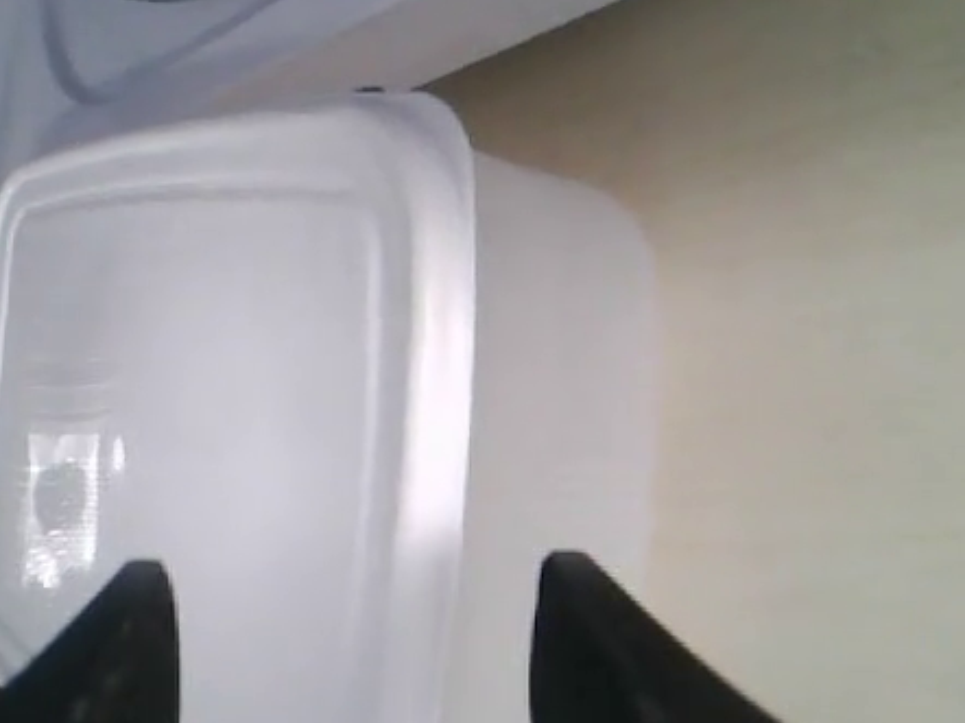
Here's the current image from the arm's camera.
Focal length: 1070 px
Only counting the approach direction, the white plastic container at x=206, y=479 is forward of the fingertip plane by 2.8 inches.
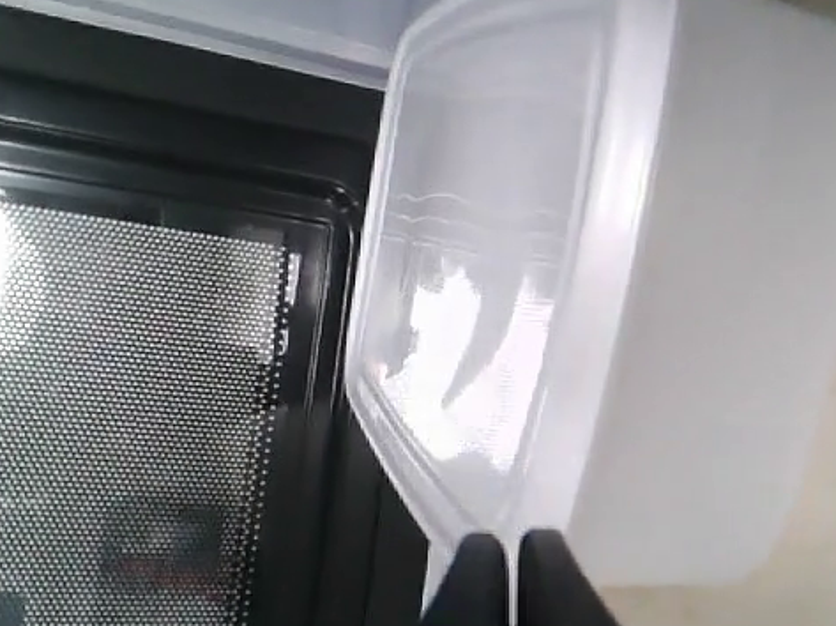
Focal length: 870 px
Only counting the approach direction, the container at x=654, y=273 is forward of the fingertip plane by 1.8 inches.
